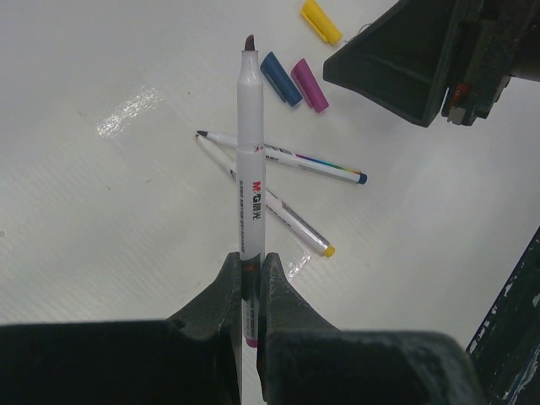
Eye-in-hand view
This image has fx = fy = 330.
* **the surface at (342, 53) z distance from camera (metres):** 0.199
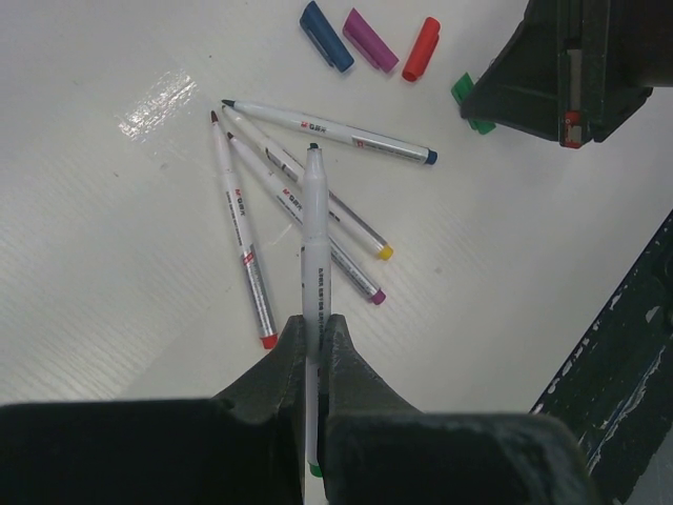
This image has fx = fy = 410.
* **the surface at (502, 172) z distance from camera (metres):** 0.290
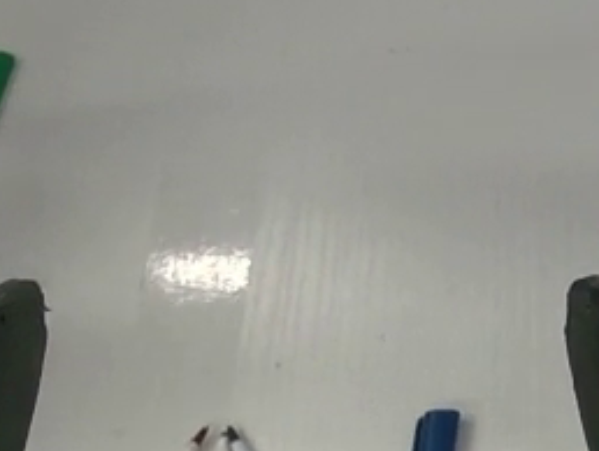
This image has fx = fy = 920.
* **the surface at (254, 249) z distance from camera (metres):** 0.349
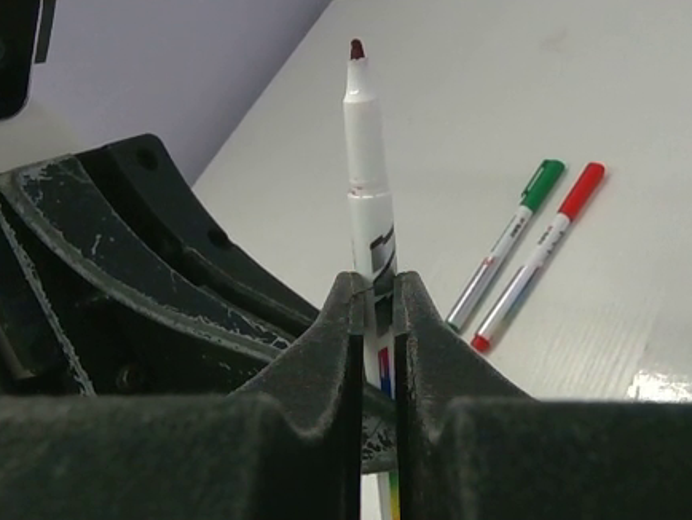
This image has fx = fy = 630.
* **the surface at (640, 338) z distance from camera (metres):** 0.319
